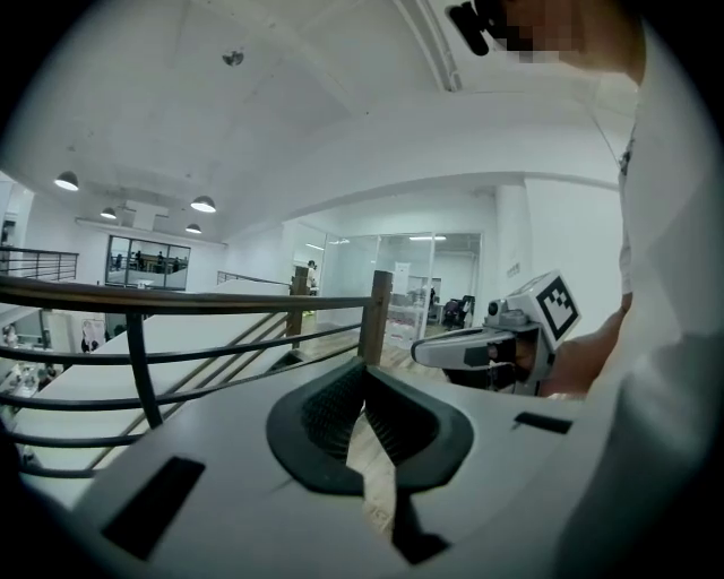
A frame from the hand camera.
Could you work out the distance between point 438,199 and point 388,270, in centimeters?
about 180.2 cm

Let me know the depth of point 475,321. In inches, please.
about 103.1 in

